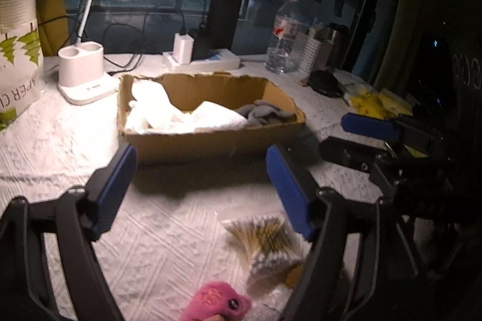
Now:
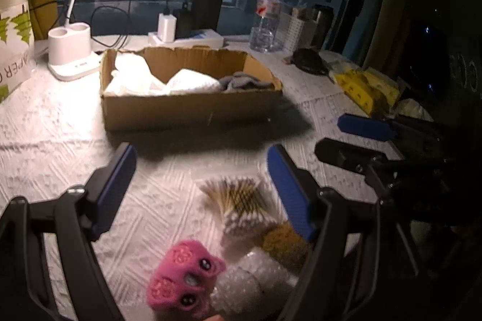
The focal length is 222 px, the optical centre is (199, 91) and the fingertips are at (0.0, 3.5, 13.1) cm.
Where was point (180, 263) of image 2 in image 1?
[209, 305]
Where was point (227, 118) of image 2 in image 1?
[249, 151]
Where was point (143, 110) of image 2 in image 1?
[165, 147]
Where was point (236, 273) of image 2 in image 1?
[263, 312]
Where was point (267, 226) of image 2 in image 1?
[291, 263]
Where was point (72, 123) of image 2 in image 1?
[86, 154]
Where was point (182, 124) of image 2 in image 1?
[204, 158]
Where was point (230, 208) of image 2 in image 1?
[257, 249]
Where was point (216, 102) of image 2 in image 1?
[240, 137]
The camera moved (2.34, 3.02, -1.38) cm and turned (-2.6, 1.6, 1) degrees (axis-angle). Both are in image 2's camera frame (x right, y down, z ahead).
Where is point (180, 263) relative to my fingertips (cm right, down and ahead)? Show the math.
Same point in image 1: (209, 305)
Lens distortion: too large to triangulate
Depth by eye ≈ 13.5 cm
Right of the camera ≈ -1.5 cm
Down from the camera ≈ 13.6 cm
From the fingertips = (right, down, depth) - fingertips = (-1.5, 13.6, 13.5) - (0.0, 3.5, 13.1) = (-1.5, 10.1, 0.4) cm
If I closed now, would that point be between the fingertips? no
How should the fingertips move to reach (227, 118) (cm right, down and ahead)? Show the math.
Same point in image 1: (249, 151)
Lens distortion: too large to triangulate
Depth by eye ≈ 32.0 cm
Right of the camera = (x - centre x) × depth / focal length = (227 - 199) × 32.0 / 222 = 4.0 cm
Down from the camera = (y - centre y) × depth / focal length = (118 - 91) × 32.0 / 222 = 3.9 cm
From the fingertips = (right, down, depth) - fingertips = (4.0, 3.9, 32.0) - (0.0, 3.5, 13.1) = (4.0, 0.4, 18.9) cm
If I closed now, would that point be between the fingertips? no
